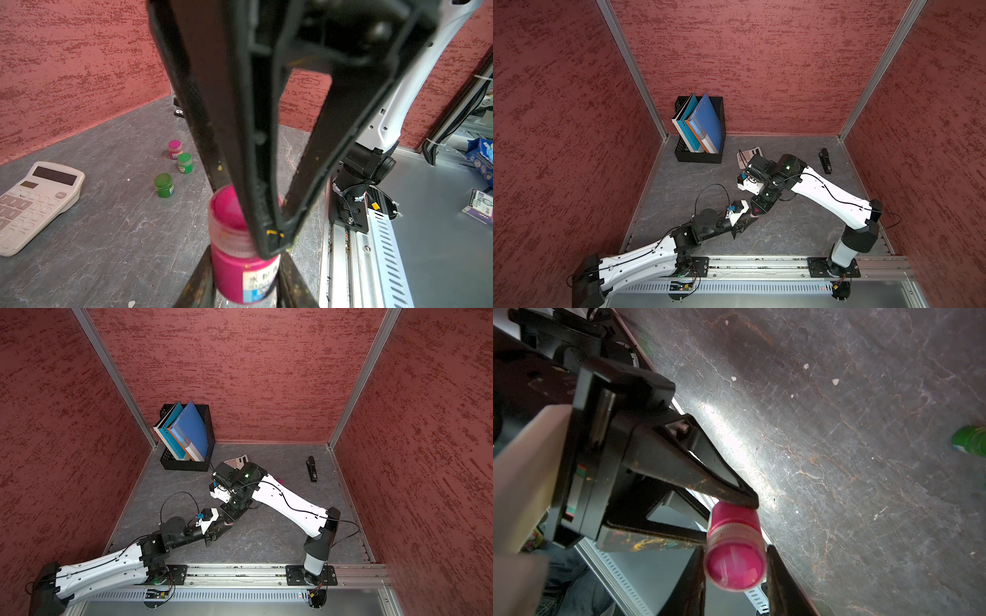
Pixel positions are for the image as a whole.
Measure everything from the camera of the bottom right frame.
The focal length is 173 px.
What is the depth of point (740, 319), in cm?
27.2
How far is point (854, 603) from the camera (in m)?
0.342
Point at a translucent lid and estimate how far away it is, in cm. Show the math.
Position in the image: (734, 566)
Edge pixels: (704, 557), (766, 557)
Span in the image = 766 - 704 = 62 px
True span ≈ 3.1 cm
Distance from the camera = focal length · true span / span in the image = 173 · 3.1 / 62 = 8.7 cm
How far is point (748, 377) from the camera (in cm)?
29.1
